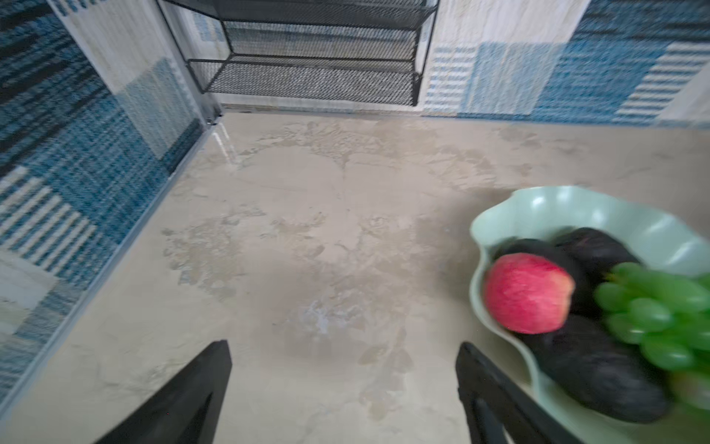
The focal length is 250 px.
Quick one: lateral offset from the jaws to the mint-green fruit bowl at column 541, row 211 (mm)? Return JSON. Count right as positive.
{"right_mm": 216}
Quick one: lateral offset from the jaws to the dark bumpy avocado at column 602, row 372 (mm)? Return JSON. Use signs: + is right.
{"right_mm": 182}
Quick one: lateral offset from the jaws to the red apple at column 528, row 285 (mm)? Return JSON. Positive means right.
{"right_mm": 134}
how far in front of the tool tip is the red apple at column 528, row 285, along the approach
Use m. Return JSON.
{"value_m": 0.073}
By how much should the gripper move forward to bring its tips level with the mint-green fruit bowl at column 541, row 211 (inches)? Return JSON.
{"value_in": 6.9}
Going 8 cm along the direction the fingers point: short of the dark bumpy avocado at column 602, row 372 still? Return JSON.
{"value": false}
